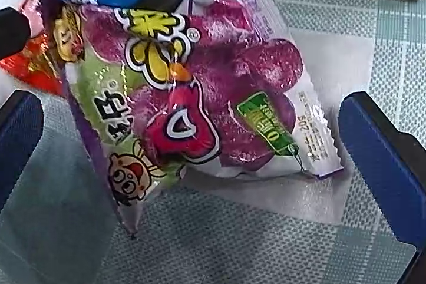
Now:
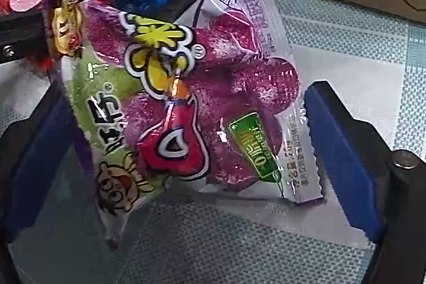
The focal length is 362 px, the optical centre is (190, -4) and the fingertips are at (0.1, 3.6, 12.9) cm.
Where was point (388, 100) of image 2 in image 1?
[359, 74]
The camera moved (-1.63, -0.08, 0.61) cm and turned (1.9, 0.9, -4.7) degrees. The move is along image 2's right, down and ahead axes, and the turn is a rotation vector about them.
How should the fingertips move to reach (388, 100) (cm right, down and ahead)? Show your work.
Match in image 1: (359, 74)
Lens distortion: too large to triangulate
Depth ≈ 11.9 cm
Right of the camera ≈ 7.6 cm
Down from the camera ≈ 4.0 cm
Offset = (right, down, depth) − fingertips = (7.6, 4.0, 11.9) − (0.1, 3.6, 12.9) = (7.5, 0.4, -1.0) cm
Is that point where the fingertips would close? no
